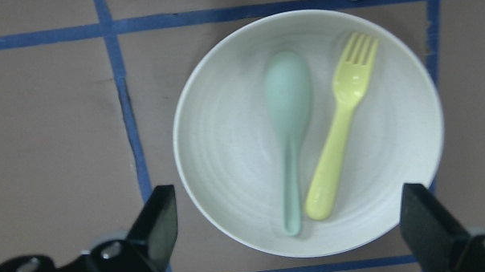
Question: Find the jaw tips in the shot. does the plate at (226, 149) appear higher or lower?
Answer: Higher

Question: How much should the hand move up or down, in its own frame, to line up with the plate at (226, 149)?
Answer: Down: 3.2 cm

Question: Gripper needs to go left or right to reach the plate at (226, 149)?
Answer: Left

